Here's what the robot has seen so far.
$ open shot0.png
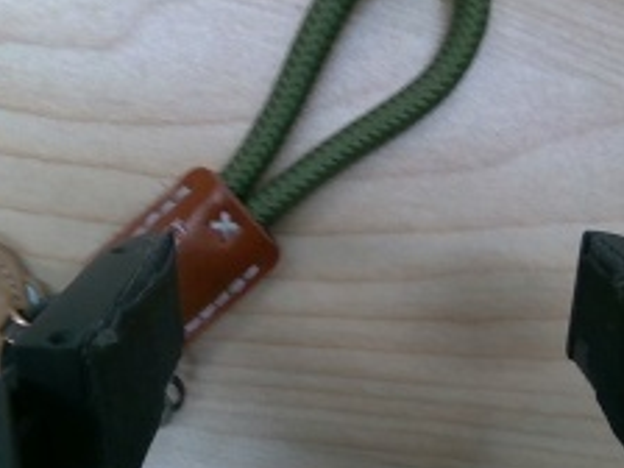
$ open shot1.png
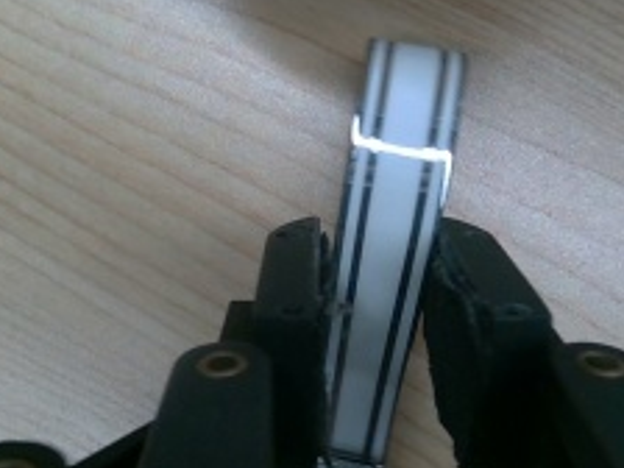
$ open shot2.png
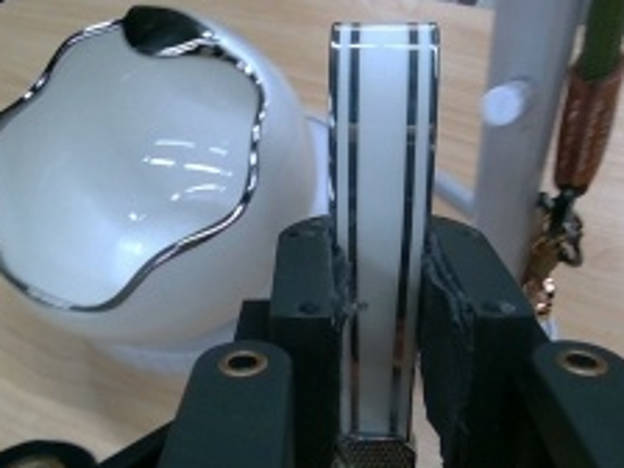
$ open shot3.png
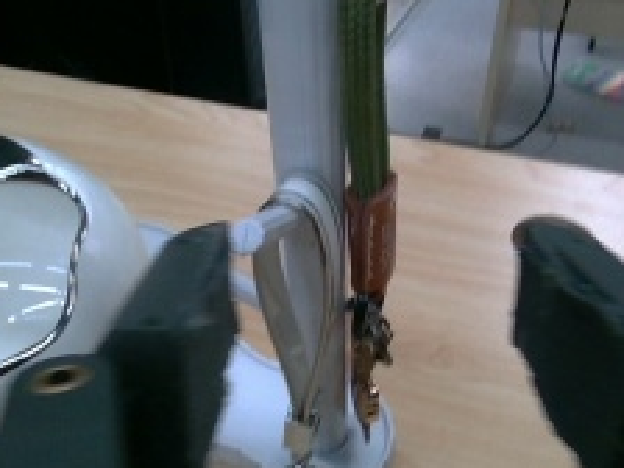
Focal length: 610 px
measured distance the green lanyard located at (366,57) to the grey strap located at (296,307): 7 centimetres
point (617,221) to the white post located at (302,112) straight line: 29 centimetres
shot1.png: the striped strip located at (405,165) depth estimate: 8 centimetres
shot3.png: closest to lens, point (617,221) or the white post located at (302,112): the white post located at (302,112)
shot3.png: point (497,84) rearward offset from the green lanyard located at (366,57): 135 centimetres
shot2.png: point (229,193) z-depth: 28 centimetres
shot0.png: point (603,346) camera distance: 9 centimetres
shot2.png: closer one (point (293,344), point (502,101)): point (293,344)
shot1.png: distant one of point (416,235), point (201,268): point (201,268)
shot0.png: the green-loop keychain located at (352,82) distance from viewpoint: 12 centimetres
